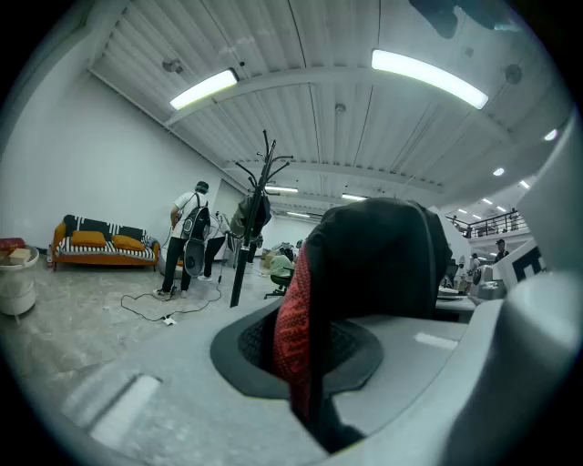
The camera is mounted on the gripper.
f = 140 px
<question>In this image, which is closer: the red-lined fabric at (296, 327) or the spot at pixel (200, 299)?</question>
<answer>red-lined fabric at (296, 327)</answer>
<question>Which sits further from the lens, the spot at pixel (376, 195) or the spot at pixel (316, 168)?</question>
<answer>spot at pixel (376, 195)</answer>
<question>Could you work out the distance between the red-lined fabric at (296, 327) and the spot at pixel (376, 195)? Measure in m. Leave out the unit.</question>
<answer>4.32</answer>
